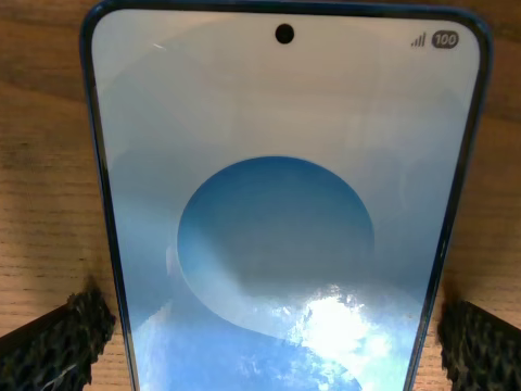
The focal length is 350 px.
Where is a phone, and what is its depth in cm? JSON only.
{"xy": [283, 112], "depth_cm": 6.8}
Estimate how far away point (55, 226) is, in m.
0.086
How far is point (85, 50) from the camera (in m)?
0.065
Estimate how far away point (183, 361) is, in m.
0.091
